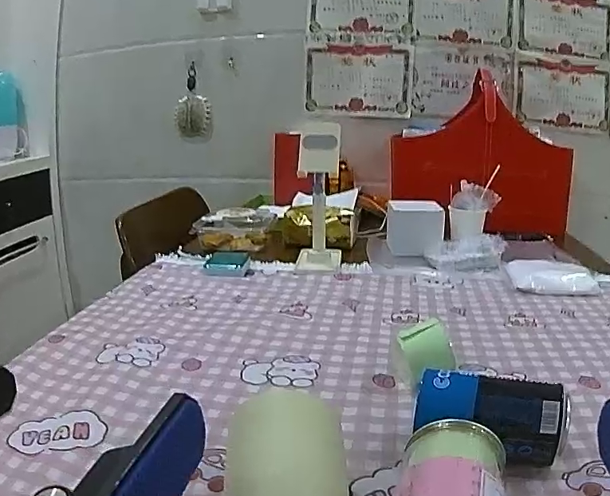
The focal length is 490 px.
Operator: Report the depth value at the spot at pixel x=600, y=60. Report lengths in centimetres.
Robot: 108 centimetres
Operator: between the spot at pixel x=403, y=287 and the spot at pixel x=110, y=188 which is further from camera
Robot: the spot at pixel x=110, y=188
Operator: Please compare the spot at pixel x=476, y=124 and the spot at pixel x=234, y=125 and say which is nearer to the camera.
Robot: the spot at pixel x=476, y=124
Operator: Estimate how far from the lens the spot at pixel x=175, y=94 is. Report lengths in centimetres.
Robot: 134 centimetres
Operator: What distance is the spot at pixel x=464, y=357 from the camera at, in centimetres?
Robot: 51 centimetres
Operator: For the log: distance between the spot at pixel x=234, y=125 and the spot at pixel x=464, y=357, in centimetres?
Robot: 101 centimetres
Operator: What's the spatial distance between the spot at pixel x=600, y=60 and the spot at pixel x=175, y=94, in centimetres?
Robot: 118 centimetres
